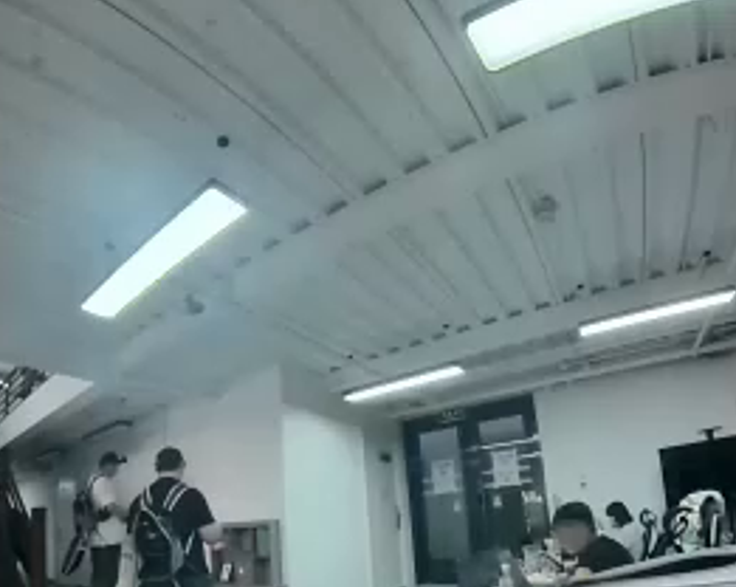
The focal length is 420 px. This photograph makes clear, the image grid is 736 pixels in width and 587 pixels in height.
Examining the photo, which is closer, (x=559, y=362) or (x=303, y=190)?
(x=303, y=190)

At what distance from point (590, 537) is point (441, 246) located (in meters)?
1.95

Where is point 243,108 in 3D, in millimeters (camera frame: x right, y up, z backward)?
(-502, 808, -1836)

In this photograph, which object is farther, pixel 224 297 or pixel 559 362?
pixel 559 362

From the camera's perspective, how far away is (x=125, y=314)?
3054 mm

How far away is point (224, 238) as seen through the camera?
2535mm

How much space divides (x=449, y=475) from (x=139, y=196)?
4841mm

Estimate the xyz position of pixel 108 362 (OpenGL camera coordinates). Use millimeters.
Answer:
(-2313, -500, -3413)

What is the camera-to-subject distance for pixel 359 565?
390.1 centimetres

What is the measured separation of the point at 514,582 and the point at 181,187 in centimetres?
272.7

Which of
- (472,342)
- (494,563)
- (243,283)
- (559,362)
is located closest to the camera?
(494,563)

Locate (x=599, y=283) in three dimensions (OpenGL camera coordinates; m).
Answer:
(1.875, 0.161, -3.435)

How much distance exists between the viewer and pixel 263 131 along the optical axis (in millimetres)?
1954

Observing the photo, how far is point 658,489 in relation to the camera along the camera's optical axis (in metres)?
3.93

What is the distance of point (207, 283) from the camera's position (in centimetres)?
291.1

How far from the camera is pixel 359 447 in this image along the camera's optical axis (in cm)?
474.9

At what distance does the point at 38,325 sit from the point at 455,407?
4.90 meters

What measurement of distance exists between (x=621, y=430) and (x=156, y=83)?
5201 mm

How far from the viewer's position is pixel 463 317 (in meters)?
3.81

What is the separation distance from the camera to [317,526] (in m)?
3.60

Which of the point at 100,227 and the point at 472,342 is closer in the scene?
the point at 100,227

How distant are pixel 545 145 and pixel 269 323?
2.38 m

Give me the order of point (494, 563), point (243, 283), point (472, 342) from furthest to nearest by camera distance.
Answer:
point (472, 342) → point (243, 283) → point (494, 563)
